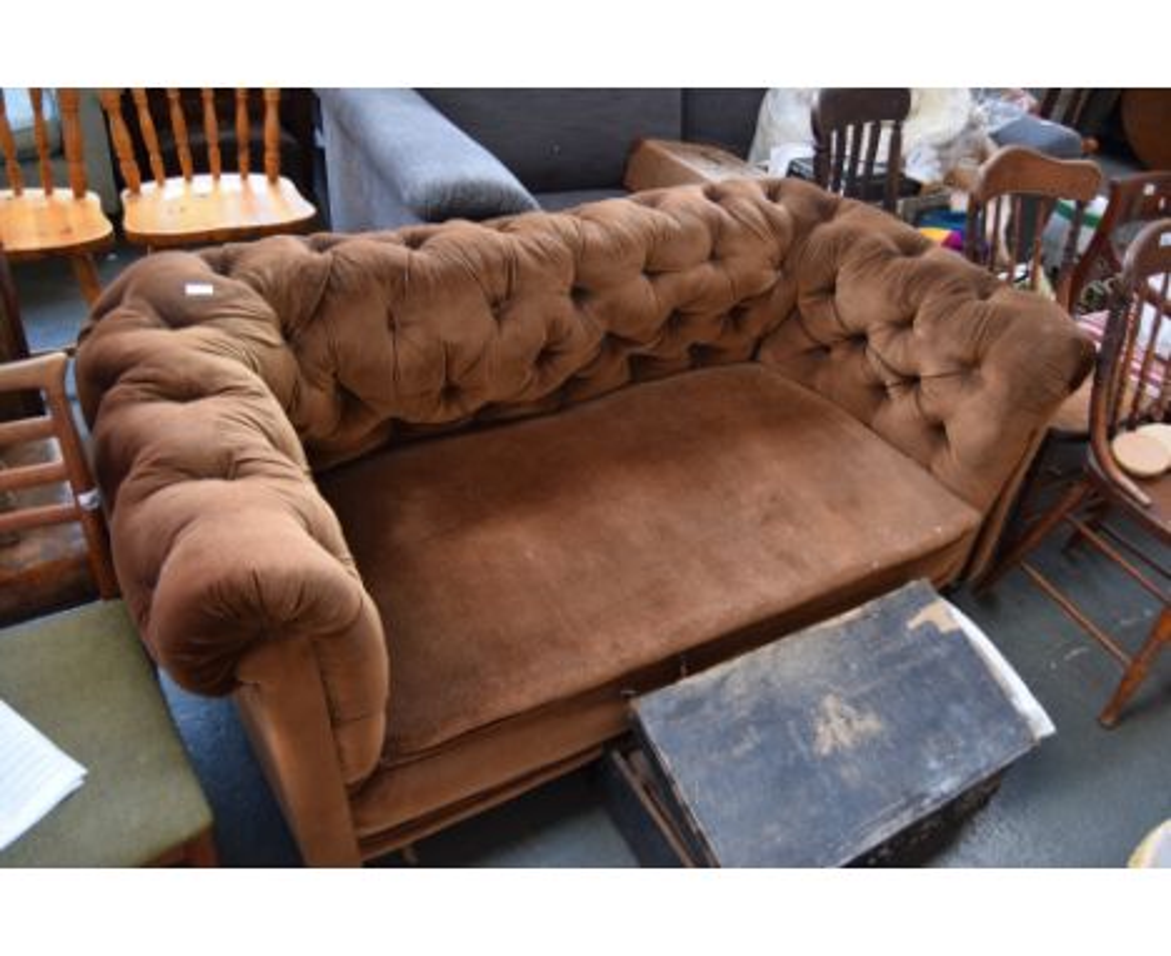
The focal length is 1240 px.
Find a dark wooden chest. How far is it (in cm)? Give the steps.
Pixel: (831, 744)
Endpoints: (621, 799), (1027, 694)
Span in the image = sqrt((1027 - 621)^2 + (799 - 694)^2) = 419 px
Real span ≈ 70.9 cm
Distance = focal length * real span / span in the image = 1240 * 70.9 / 419 = 209.8 cm
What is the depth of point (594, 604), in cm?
216.7
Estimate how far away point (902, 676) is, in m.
2.200
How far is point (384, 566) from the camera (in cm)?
217.8
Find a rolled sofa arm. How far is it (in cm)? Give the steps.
Pixel: (223, 499)
Endpoints: (123, 274), (349, 779)
Span in the image = sqrt((349 - 123)^2 + (779 - 274)^2) = 553 px
Real span ≈ 79.3 cm
Distance = focal length * real span / span in the image = 1240 * 79.3 / 553 = 177.8 cm
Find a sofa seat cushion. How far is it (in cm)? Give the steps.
Pixel: (621, 541)
Endpoints: (376, 596), (927, 471)
Span in the image = sqrt((927 - 376)^2 + (596 - 471)^2) = 565 px
Real span ≈ 106.0 cm
Distance = focal length * real span / span in the image = 1240 * 106.0 / 565 = 232.6 cm
